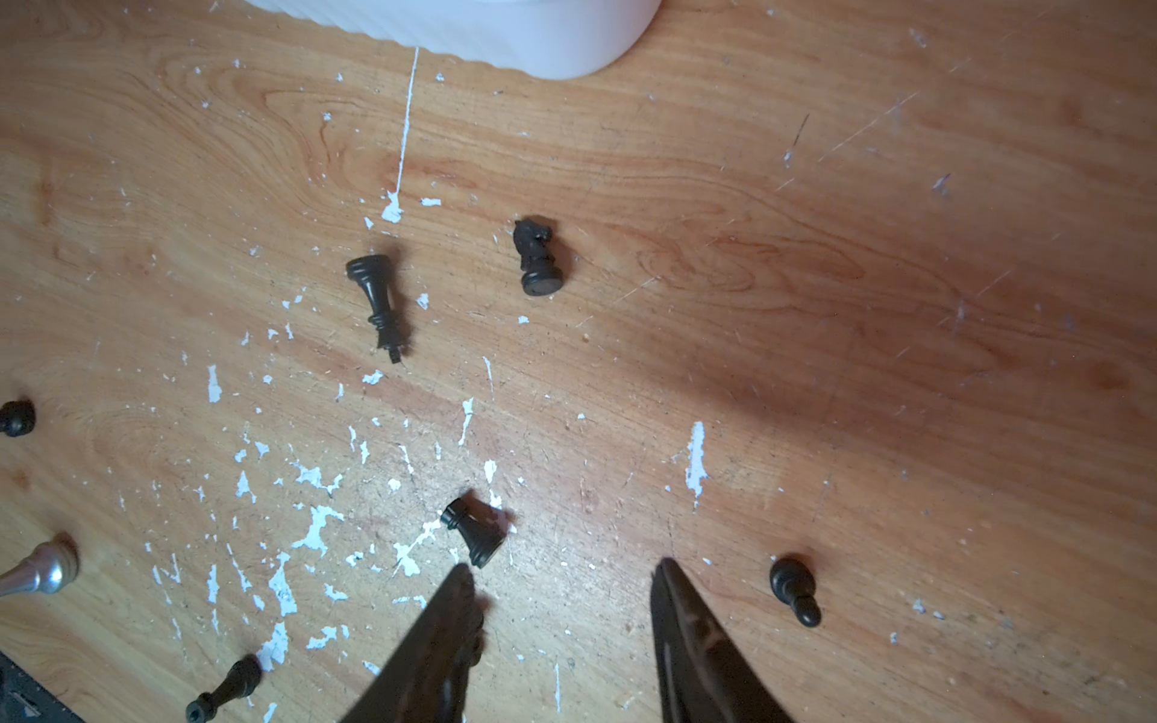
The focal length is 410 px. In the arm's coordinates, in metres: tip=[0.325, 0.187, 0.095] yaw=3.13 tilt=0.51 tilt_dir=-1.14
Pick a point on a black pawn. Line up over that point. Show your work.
Black pawn: pixel (793, 583)
Going straight down, the gripper lands at: (612, 478)
Gap right in the picture ≈ 0.068 m
Gap up in the picture ≈ -0.029 m
Picture right, in the arm's axes = (cos(yaw), sin(yaw)) = (cos(3.13), sin(3.13)) = (-1.000, 0.012)
Picture up, in the arm's axes = (-sin(yaw), cos(yaw)) = (-0.012, -1.000)
Move = gap right * picture right + gap up * picture up = 0.068 * (-1.000, 0.012) + (-0.029) * (-0.012, -1.000) = (-0.068, 0.030) m
Goal = tip + move = (0.325, 0.187) + (-0.068, 0.030) = (0.257, 0.217) m
Distance to move = sqrt((-0.068)^2 + 0.030^2) = 0.074 m
Lined up to begin with (within 0.02 m)? 0.074 >= 0.02, so no
